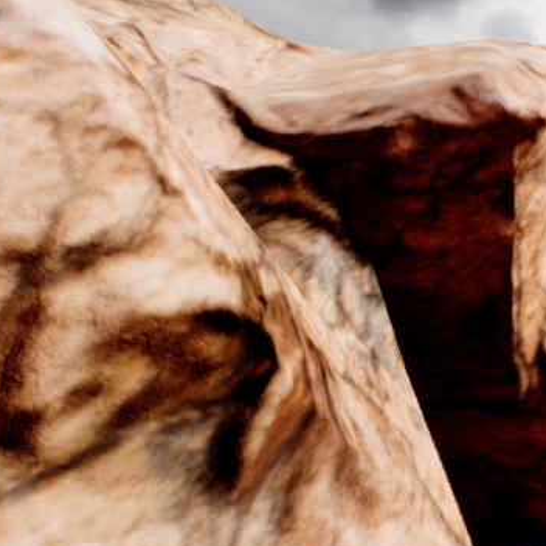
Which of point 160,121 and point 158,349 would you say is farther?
point 160,121

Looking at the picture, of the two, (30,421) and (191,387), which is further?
(191,387)

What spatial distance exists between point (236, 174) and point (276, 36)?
11602 millimetres

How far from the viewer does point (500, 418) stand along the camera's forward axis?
7651mm

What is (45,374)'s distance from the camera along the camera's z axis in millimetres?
3410

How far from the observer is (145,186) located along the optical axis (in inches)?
153

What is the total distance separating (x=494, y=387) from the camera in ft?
23.9

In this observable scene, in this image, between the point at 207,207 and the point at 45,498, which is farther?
the point at 207,207

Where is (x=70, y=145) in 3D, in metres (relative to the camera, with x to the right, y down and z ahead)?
(-1.44, -0.96, 3.83)

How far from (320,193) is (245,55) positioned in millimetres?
5617

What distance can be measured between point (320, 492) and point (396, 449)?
3.89 feet

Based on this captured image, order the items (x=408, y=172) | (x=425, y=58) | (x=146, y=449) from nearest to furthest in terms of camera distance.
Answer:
(x=146, y=449) → (x=408, y=172) → (x=425, y=58)

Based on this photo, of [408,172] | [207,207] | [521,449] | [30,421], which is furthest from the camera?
[521,449]

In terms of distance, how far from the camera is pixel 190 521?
13.3 ft

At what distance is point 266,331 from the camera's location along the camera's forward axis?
13.7 feet

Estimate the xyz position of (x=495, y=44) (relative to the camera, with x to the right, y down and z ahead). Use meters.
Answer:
(3.45, -3.57, 6.95)

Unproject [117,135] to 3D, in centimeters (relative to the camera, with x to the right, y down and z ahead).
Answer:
(-116, -107, 396)

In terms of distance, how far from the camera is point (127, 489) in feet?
12.3

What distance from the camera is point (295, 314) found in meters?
5.15

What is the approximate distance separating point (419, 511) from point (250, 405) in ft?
8.03

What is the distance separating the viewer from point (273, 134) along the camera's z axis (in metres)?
6.63

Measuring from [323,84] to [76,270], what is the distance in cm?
512

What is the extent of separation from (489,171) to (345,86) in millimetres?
2407
